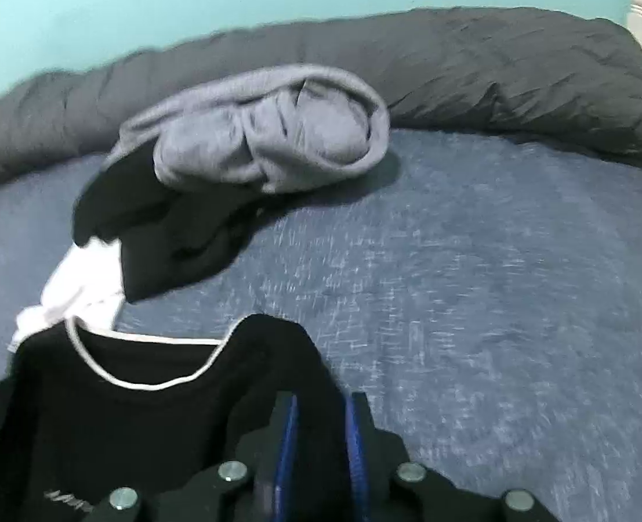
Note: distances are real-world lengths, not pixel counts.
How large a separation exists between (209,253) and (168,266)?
0.142ft

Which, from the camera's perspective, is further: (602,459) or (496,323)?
(496,323)

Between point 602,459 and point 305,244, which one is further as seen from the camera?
point 305,244

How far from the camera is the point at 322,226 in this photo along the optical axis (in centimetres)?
38.7

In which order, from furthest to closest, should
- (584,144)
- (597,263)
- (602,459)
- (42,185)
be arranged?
(42,185)
(584,144)
(597,263)
(602,459)

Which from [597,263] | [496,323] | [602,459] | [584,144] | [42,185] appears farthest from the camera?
[42,185]

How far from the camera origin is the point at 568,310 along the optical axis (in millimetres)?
270

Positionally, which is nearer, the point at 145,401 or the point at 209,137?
the point at 145,401

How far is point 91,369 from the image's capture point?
232mm

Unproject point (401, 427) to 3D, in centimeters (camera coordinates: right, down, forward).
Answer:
(5.3, 10.7, 21.0)

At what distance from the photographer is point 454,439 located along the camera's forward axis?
198 mm

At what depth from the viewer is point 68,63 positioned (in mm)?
776

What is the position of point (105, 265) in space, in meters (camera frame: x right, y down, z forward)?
(-0.232, -0.003, 0.335)

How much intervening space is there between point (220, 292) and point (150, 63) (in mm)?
627

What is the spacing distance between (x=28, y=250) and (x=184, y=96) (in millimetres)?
343

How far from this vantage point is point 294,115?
405 mm

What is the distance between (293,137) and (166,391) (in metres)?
0.28

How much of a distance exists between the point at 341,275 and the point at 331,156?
0.502ft

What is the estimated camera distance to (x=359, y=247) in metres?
0.35

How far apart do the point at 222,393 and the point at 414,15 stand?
0.72 metres

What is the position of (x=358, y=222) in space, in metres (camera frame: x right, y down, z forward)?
(0.040, -0.043, 0.388)

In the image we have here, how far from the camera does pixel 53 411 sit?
20.5 cm

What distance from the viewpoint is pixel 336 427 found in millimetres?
182
